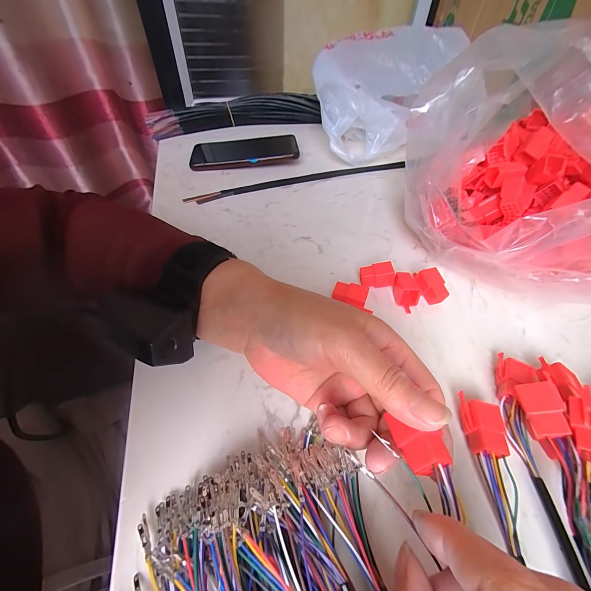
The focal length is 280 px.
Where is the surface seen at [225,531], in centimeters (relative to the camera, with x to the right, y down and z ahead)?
(-3.2, 10.8, 12.9)

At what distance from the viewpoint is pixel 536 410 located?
0.561ft

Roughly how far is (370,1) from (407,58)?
0.967 ft

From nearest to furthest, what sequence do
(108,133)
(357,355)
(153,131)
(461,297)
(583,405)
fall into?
(357,355)
(583,405)
(461,297)
(153,131)
(108,133)

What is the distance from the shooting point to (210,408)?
0.20 m

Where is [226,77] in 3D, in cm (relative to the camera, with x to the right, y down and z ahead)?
(-12.9, -40.4, 52.1)

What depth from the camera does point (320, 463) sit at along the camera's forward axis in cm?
16.8

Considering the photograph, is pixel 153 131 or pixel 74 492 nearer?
pixel 74 492

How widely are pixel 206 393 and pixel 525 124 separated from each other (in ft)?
1.35

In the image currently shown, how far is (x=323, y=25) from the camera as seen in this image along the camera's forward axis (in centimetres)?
60.4

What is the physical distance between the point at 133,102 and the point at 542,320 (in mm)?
813

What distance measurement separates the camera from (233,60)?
19.67 inches

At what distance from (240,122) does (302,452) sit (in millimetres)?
539

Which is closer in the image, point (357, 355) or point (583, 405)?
point (357, 355)

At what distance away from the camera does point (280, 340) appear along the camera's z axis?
0.507 feet

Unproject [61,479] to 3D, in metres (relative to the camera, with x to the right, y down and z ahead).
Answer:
(-0.238, 0.187, 0.286)

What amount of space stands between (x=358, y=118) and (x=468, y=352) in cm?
37.9

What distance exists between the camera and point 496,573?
8.3cm

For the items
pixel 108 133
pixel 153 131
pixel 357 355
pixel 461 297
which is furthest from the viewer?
pixel 108 133

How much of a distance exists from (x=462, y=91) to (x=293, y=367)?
1.139 ft

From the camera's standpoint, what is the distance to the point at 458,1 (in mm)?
522

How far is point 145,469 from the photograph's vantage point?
0.565ft

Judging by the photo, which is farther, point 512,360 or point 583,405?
point 512,360
